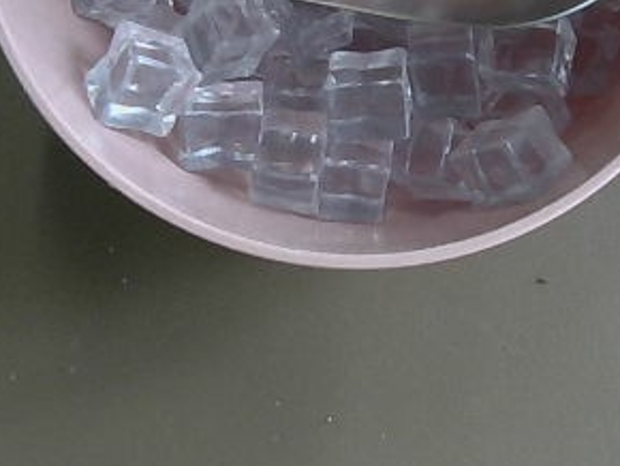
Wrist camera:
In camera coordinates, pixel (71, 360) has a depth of 34.6 centimetres.
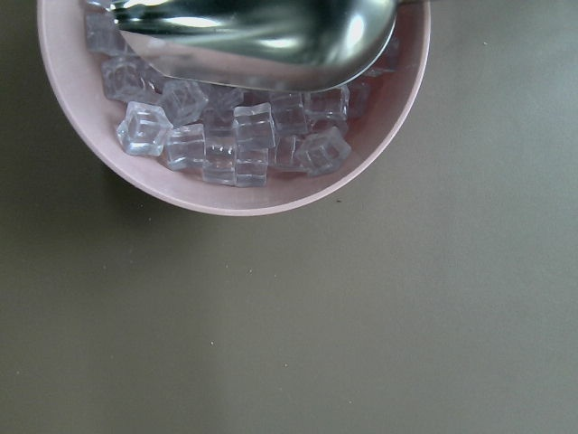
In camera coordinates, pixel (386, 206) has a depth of 32.5 centimetres.
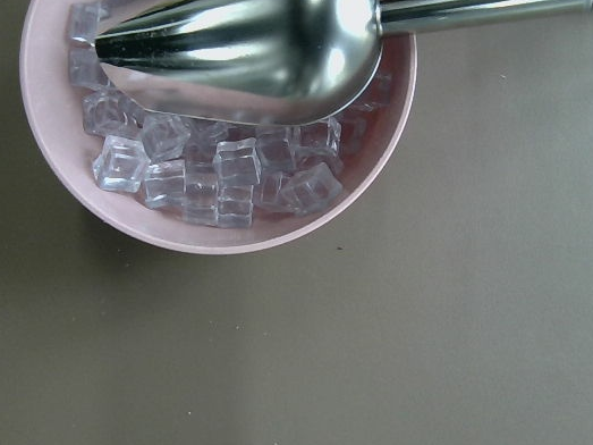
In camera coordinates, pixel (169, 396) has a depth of 34.9 centimetres.
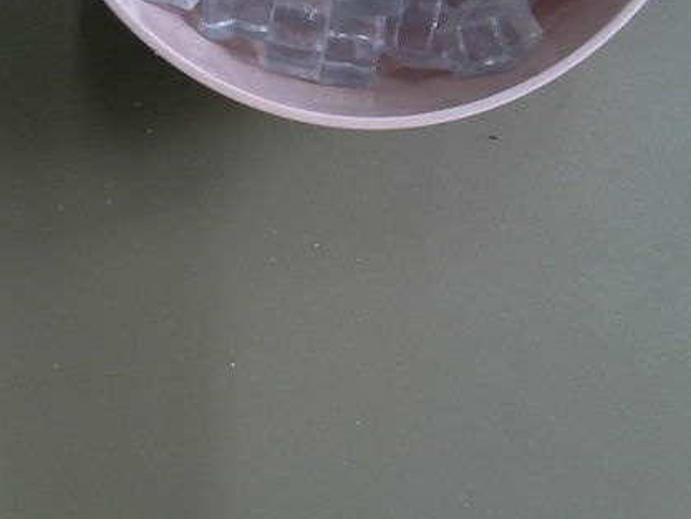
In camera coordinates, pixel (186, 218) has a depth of 32.0 centimetres.
